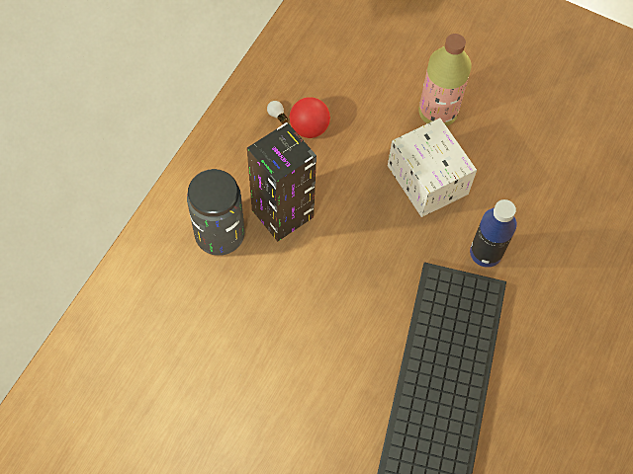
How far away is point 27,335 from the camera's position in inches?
82.06

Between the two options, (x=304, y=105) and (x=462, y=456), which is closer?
(x=462, y=456)

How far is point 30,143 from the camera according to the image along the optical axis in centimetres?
228.8

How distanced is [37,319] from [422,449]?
1.06m

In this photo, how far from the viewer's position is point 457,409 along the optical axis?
1394 millimetres

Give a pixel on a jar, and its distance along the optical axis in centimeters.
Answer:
(216, 211), 137.6 centimeters

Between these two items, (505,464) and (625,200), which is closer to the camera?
(505,464)

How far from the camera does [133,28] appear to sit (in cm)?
243.8

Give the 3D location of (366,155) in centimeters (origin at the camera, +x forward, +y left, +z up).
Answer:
(159.1, -8.2, 13.4)

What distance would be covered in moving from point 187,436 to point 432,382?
1.192ft

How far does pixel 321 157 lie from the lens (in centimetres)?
158.7

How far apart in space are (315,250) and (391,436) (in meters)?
0.32

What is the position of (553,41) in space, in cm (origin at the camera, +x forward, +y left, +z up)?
(169.8, -41.6, 34.3)

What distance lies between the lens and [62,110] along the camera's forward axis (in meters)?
2.33

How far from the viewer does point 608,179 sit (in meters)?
1.58

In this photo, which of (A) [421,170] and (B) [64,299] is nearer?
(A) [421,170]

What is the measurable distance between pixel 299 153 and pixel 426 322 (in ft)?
1.06

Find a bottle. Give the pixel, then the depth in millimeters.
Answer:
(494, 234), 1412 millimeters

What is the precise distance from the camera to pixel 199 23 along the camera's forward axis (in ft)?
8.04
